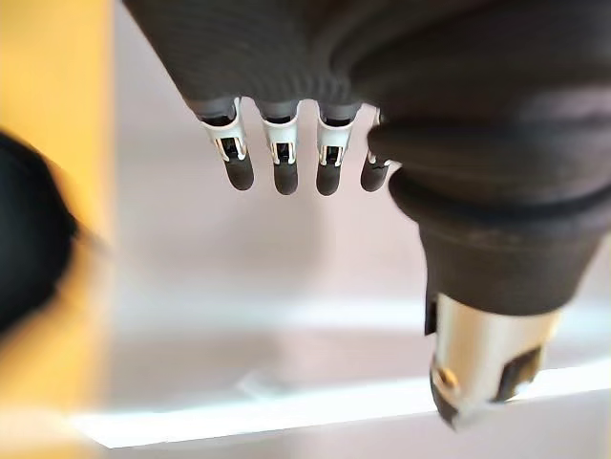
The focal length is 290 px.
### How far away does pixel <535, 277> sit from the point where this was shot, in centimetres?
6.0

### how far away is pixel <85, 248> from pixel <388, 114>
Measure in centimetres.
41.8

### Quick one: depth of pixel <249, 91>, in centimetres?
8.1

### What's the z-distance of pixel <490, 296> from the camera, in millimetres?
67

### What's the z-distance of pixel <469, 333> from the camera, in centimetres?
8.2

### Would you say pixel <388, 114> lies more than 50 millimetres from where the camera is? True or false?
True.

